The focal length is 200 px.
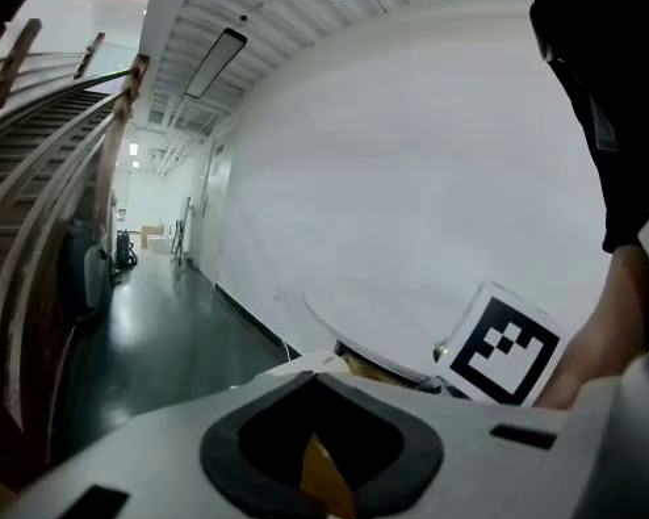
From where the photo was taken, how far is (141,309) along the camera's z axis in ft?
4.283

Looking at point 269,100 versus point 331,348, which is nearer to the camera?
point 331,348

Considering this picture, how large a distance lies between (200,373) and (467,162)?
1.666m

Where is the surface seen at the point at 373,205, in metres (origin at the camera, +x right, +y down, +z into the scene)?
(0.245, -0.270, 0.975)

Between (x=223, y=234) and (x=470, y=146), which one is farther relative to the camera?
(x=223, y=234)

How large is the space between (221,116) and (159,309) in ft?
9.095

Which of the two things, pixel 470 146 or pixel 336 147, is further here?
pixel 336 147

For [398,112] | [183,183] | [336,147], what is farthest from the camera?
[183,183]

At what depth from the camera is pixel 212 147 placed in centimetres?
272.1

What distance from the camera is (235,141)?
6.981 ft

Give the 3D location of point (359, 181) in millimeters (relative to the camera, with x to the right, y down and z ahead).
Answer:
(186, -414, 1034)

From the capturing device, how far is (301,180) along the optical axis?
4.332ft

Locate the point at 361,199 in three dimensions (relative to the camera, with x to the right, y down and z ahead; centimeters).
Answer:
(19.5, -31.6, 102.0)

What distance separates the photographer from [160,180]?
4.665 m

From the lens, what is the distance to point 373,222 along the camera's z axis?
3.183ft

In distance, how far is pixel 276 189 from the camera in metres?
1.495

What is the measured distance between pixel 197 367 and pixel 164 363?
20.4 cm

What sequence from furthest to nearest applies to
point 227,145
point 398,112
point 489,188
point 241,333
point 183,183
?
point 183,183
point 227,145
point 241,333
point 398,112
point 489,188

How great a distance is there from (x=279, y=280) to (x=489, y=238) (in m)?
1.245

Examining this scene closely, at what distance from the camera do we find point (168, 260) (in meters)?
2.935

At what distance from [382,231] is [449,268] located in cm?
34.3

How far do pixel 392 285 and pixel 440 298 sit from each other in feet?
0.726

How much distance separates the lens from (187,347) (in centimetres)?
106.6
